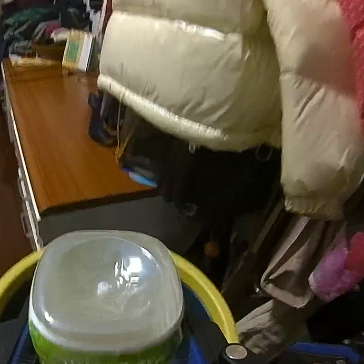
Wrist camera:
**Tell me how far into the scene the wooden desk seen at [66, 140] sits, measured from the camera. Use a full sentence.**
The depth at the wooden desk seen at [66, 140] is 71.5 cm.

**Camera distance of the surface at [273, 169]? Use a full sentence.**
The depth at the surface at [273, 169] is 43.3 cm.

**Tell me the distance from the camera to the surface at [188, 132]. Use a full sentence.**
The surface at [188, 132] is at a depth of 32.4 cm.

**closer to camera: the surface at [158, 218] or the surface at [117, 30]? Use a full sentence.**
In the comparison between the surface at [158, 218] and the surface at [117, 30], the closer to the camera is the surface at [117, 30].

